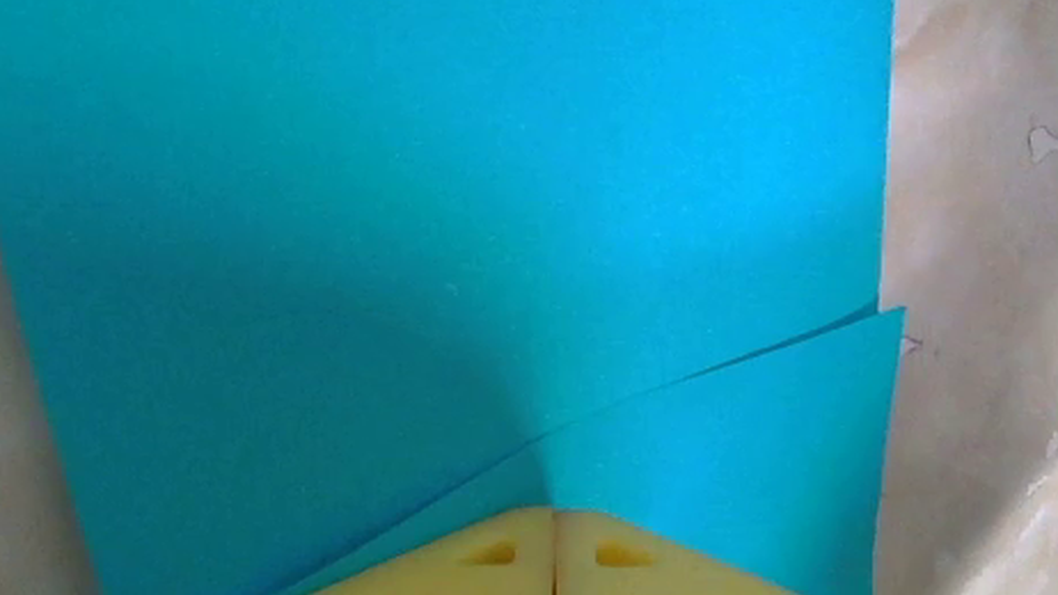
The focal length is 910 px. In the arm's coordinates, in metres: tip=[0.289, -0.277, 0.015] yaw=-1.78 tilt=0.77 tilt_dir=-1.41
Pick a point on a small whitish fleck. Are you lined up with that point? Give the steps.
Small whitish fleck: pixel (1043, 140)
Spot straight below the gripper: (539, 546)
Error right in the image: about 0.116 m
Error up in the image: about 0.036 m
Image right, in the arm's axes = (cos(yaw), sin(yaw)) = (cos(-1.78), sin(-1.78)) = (-0.208, -0.978)
Image up, in the arm's axes = (-sin(yaw), cos(yaw)) = (0.978, -0.208)
Move = error right * image right + error up * image up = 0.116 * (-0.208, -0.978) + 0.036 * (0.978, -0.208) = (0.011, -0.121) m
Goal = tip + move = (0.289, -0.277) + (0.011, -0.121) = (0.300, -0.398) m
Distance to move = sqrt(0.011^2 + (-0.121)^2) = 0.121 m
Lined up (within 0.02 m)? 0.121 >= 0.02, so no
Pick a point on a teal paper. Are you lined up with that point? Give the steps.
Teal paper: pixel (415, 26)
Spot straight below the gripper: (539, 546)
Error right in the image: about -0.014 m
Error up in the image: about 0.054 m
Image right, in the arm's axes = (cos(yaw), sin(yaw)) = (cos(-1.78), sin(-1.78)) = (-0.208, -0.978)
Image up, in the arm's axes = (-sin(yaw), cos(yaw)) = (0.978, -0.208)
Move = error right * image right + error up * image up = -0.014 * (-0.208, -0.978) + 0.054 * (0.978, -0.208) = (0.056, 0.002) m
Goal = tip + move = (0.289, -0.277) + (0.056, 0.002) = (0.345, -0.275) m
Distance to move = sqrt(0.056^2 + 0.002^2) = 0.056 m
Lined up (within 0.02 m)? 0.056 >= 0.02, so no
